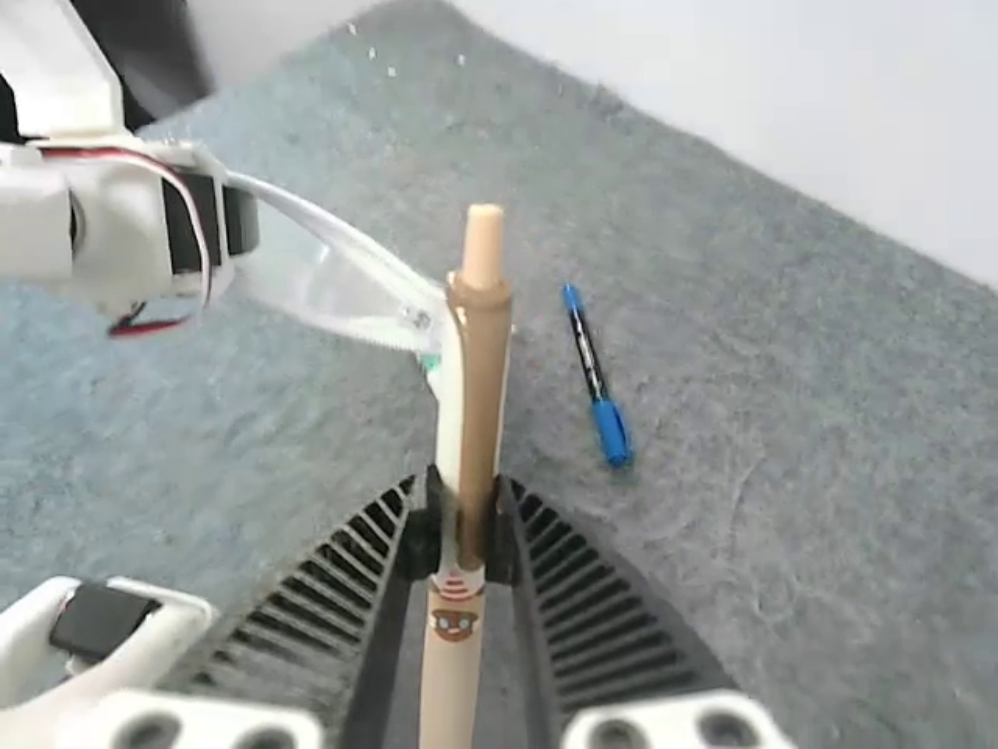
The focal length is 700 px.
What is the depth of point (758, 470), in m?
0.446
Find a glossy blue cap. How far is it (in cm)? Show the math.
Position in the image: (612, 428)
Edges: (603, 400), (622, 465)
Size in the image = sqrt((622 - 603)^2 + (465 - 400)^2) = 68 px
Actual size: about 4.7 cm
Distance = focal length * actual size / size in the image = 700 * 4.7 / 68 = 48.4 cm
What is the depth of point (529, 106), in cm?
71.5
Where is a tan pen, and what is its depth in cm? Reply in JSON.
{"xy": [479, 297], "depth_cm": 11.5}
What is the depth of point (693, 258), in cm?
56.5
